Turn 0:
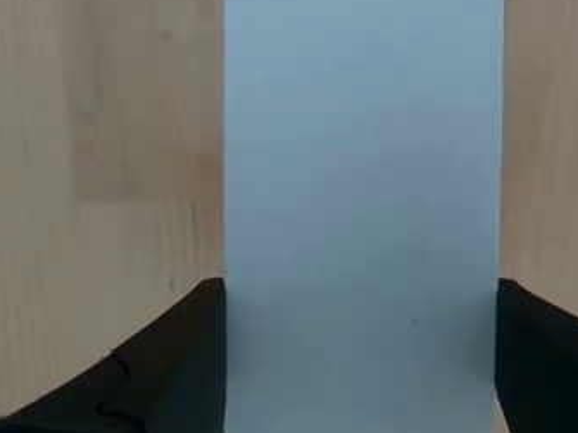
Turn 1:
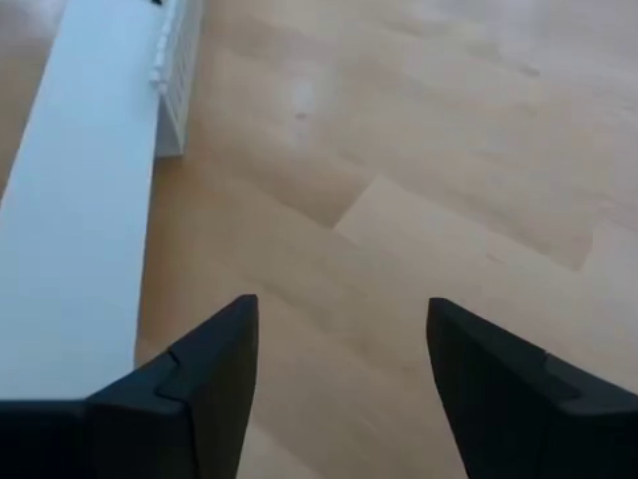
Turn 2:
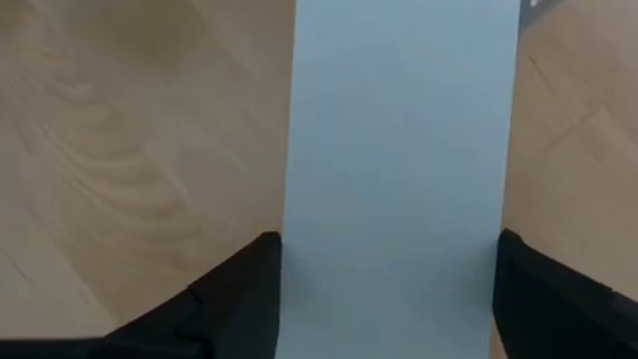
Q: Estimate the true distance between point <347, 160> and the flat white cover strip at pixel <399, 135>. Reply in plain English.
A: My estimate is 1.4 cm.
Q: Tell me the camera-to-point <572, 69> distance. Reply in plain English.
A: That's 15.9 cm.
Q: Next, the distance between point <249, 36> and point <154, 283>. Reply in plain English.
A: Estimated: 9.1 cm.
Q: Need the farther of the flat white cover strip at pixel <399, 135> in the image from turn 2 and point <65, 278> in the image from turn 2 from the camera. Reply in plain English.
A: Point <65, 278> in the image from turn 2 is further.
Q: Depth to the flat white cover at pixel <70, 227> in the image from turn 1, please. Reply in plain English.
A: Its depth is about 15.5 cm.
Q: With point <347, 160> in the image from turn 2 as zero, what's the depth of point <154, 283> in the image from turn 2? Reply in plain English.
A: Depth difference is 4.6 cm.
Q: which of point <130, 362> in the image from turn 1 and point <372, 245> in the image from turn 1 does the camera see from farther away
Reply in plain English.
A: Point <372, 245> in the image from turn 1 is the more distant one.
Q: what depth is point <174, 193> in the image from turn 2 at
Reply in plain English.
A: Point <174, 193> in the image from turn 2 sits about 15.5 cm away.
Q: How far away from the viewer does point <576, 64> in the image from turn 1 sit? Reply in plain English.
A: Approximately 29.7 cm.
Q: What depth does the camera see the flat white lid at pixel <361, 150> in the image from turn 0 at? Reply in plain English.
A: Around 9.4 cm.
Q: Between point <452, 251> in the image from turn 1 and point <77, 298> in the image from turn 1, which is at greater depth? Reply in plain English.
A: I think point <452, 251> in the image from turn 1.
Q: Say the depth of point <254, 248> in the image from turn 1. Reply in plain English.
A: It's about 20.0 cm away.
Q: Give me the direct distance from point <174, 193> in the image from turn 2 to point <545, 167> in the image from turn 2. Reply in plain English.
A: Looks like 13.1 cm.
